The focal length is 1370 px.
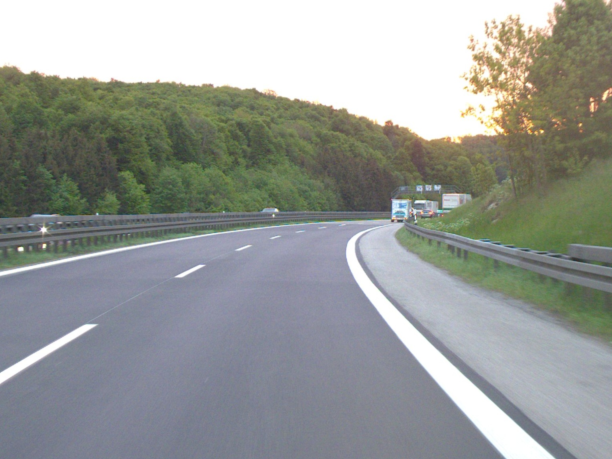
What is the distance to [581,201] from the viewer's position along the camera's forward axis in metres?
49.5

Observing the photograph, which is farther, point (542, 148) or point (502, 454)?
point (542, 148)

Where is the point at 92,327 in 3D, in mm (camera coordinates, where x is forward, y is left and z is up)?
(16930, 2657, -1211)

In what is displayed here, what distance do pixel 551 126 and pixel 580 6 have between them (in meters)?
7.88

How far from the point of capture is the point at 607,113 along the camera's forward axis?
59.4 meters

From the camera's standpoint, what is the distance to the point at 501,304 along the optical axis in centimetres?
2213

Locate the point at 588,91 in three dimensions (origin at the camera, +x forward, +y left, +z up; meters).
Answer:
(57.77, -11.90, 5.79)

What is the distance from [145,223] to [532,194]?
17.4m

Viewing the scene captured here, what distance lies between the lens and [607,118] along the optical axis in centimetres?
5880

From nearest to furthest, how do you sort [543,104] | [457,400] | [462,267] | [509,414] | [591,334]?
[509,414], [457,400], [591,334], [462,267], [543,104]

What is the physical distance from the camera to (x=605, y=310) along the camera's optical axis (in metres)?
19.6

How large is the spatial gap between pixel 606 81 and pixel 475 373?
46.7 meters

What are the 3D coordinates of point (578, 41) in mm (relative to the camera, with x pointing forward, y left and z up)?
(58690, -11659, 7980)

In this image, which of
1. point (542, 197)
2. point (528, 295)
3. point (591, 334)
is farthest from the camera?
point (542, 197)

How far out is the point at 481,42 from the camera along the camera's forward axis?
2210 inches

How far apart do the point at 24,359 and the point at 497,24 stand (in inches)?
1792

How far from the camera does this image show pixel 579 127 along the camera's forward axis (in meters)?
58.2

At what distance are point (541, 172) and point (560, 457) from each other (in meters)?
53.3

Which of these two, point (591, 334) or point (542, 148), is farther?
point (542, 148)

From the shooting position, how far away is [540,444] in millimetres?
9097

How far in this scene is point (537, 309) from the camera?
69.4 feet

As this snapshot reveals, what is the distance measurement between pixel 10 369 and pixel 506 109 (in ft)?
151

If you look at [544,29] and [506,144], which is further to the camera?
[506,144]
